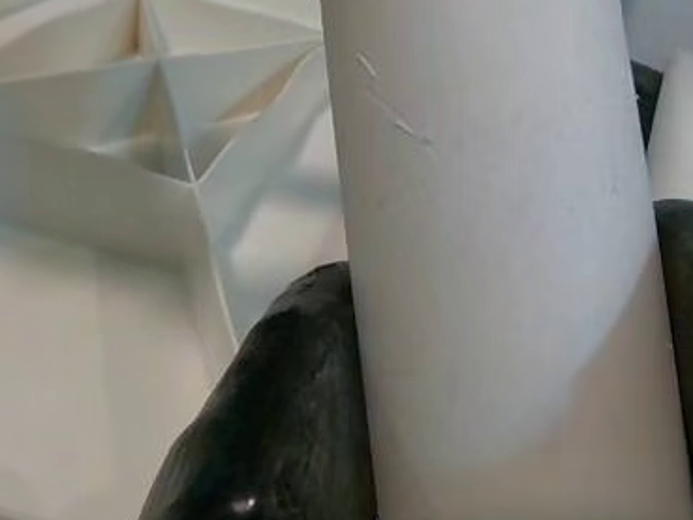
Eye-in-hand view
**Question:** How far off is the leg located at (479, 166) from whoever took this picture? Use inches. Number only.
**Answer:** 2.9

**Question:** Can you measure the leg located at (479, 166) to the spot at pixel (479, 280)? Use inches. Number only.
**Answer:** 0.4

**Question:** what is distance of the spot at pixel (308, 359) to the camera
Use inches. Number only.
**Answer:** 2.9

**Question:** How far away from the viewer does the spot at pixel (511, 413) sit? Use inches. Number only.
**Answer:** 2.8

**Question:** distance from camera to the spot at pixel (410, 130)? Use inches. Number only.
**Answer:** 2.9

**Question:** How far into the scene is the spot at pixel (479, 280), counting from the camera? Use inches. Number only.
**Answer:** 2.9

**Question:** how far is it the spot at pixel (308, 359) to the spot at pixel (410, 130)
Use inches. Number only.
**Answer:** 0.9

